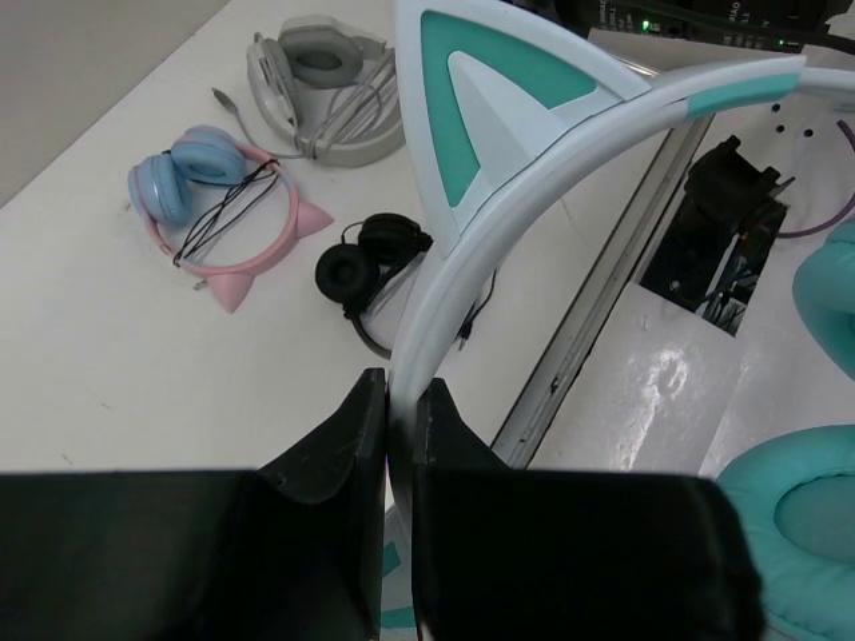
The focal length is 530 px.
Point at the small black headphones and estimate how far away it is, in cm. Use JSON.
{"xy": [352, 277], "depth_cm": 57.7}
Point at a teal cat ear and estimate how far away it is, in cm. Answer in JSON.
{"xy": [494, 79], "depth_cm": 10.5}
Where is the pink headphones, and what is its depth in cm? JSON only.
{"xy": [206, 156], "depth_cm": 61.6}
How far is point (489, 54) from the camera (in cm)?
10.5
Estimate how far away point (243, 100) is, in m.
0.740
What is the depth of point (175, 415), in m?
0.566
